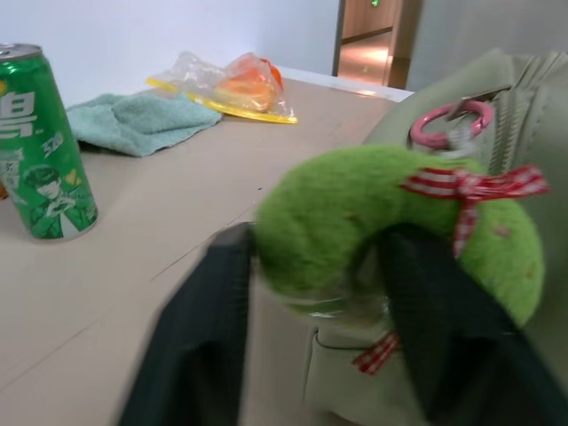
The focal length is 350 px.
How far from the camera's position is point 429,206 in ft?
0.287

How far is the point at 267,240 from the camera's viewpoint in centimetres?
9.4

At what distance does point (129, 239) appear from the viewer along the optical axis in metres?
0.298

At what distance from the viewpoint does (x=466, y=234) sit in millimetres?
85

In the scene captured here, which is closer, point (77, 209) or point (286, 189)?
point (286, 189)

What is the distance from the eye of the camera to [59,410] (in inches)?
7.05

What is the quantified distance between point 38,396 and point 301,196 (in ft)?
0.636

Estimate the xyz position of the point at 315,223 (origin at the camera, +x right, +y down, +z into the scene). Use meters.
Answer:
(0.008, 0.003, 0.089)

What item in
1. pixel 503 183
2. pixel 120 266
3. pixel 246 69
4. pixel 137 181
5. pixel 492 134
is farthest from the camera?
pixel 246 69

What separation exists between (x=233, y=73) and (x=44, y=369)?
17.80 inches

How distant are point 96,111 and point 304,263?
456mm

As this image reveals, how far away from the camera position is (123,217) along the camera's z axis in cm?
32.3

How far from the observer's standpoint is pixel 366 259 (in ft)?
0.318

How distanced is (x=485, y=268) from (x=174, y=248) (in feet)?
0.814

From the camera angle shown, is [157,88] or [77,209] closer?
[77,209]

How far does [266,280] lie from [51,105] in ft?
0.786

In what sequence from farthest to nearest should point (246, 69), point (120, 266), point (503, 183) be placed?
point (246, 69)
point (120, 266)
point (503, 183)

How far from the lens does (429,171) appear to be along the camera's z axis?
86mm

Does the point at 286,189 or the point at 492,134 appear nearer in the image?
the point at 286,189

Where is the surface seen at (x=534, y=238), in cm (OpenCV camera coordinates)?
(6.5, 0.7, 9.0)

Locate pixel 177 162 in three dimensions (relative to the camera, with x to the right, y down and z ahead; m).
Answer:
(-0.128, -0.061, 0.422)

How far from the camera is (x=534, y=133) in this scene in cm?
12.4

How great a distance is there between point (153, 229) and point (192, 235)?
0.121 feet
